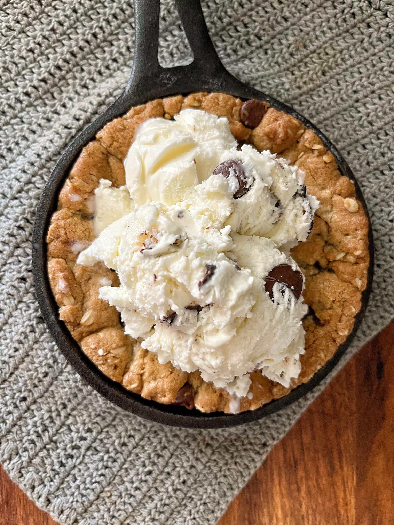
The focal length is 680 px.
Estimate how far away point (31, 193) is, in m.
0.375
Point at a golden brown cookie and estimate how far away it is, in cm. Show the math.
Position in the image: (314, 256)
Endpoints: (49, 279), (367, 229)
Span in pixels = √((367 - 49)² + (279 - 229)²) = 322 px
Physical span ≈ 15.4 cm
Distance from the camera = focal length · physical span / span in pixels = 680 · 15.4 / 322 = 32.5 cm
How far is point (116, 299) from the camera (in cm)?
29.9
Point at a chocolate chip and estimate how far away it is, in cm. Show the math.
Position in the image: (284, 279)
Endpoints: (265, 277), (303, 281)
Span in pixels = √((303 - 265)² + (281 - 277)²) = 38 px
Physical span ≈ 1.7 cm
Distance from the camera = focal length · physical span / span in pixels = 680 · 1.7 / 38 = 30.4 cm
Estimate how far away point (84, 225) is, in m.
0.327
